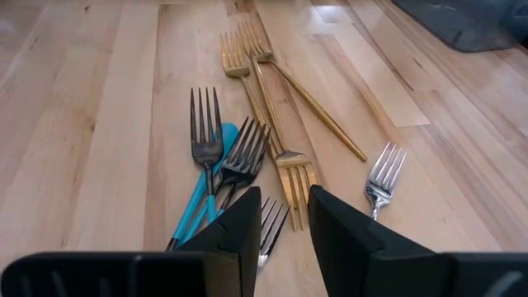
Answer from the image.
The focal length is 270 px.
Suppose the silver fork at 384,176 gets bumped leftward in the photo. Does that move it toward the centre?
yes

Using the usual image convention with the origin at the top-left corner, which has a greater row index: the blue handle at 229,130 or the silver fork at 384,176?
the silver fork

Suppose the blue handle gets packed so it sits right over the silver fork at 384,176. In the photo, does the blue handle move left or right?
right

